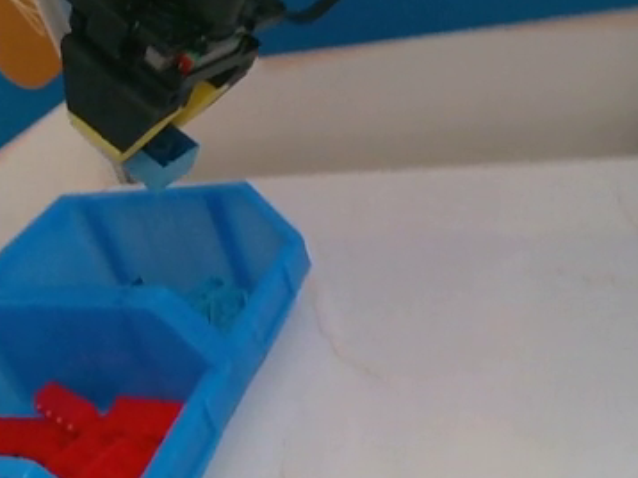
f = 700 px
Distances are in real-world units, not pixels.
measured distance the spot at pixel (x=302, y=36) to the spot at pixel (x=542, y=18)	25 centimeters.
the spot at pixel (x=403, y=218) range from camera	69 centimeters.
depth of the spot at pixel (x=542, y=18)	69 centimeters.
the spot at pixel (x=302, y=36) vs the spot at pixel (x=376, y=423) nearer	The spot at pixel (x=376, y=423).
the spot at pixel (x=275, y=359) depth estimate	56 centimeters.
